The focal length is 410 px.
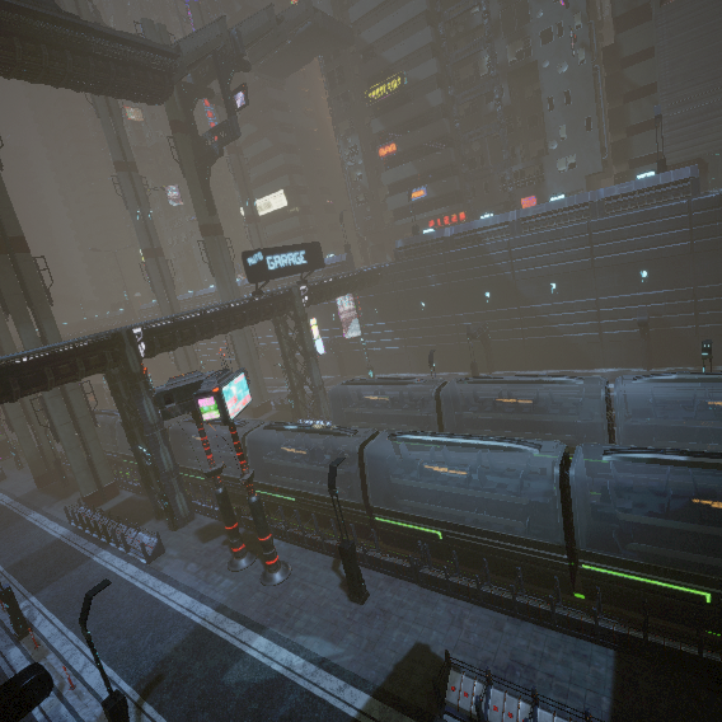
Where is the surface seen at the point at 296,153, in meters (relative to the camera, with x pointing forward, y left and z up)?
(61.48, 9.97, 32.23)

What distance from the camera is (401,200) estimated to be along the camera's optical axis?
160 ft

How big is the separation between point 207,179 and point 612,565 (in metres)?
38.8

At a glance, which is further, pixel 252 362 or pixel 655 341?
pixel 252 362

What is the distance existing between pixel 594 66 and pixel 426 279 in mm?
24978

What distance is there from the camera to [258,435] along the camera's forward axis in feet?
78.5

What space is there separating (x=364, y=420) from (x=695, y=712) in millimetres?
20409

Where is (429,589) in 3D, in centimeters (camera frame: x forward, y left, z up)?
(1613, -261, -878)

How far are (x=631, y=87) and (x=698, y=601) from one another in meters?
44.1

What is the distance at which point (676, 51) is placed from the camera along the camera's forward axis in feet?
108

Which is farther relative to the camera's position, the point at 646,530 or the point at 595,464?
the point at 595,464

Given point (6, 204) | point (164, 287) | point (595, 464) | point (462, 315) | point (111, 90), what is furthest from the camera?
point (164, 287)

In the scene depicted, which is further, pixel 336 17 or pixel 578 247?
pixel 336 17

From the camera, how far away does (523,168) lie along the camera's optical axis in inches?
1703

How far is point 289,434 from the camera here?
35.6m

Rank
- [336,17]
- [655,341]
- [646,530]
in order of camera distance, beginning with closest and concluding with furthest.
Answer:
[646,530] → [655,341] → [336,17]

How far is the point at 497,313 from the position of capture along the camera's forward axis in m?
37.0

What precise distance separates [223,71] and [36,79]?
1296 centimetres

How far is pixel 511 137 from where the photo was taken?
44.1 meters

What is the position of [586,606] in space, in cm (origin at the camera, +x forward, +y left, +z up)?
(1523, -816, -887)

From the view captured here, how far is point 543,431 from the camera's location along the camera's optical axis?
73.0 feet

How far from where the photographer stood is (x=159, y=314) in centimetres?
6871

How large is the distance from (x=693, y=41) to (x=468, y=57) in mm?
19646
